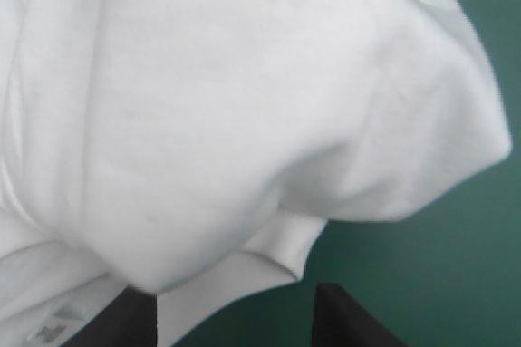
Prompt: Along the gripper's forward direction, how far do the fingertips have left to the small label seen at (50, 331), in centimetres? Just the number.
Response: 2.5

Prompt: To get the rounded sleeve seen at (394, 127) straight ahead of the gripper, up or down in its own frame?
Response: up

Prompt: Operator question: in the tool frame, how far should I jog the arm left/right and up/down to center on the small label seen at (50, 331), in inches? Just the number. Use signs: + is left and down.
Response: [2.5, 1.0]

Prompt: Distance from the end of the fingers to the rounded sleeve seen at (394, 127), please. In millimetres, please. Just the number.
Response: 64

